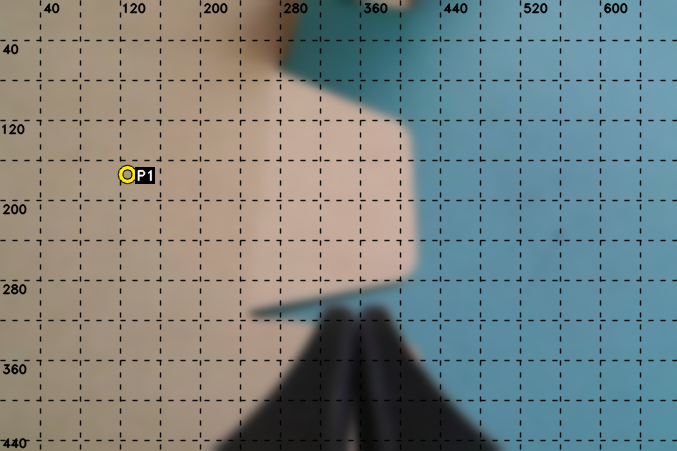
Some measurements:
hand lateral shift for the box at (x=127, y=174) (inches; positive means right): -5
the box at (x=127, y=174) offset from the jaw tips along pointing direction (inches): 9
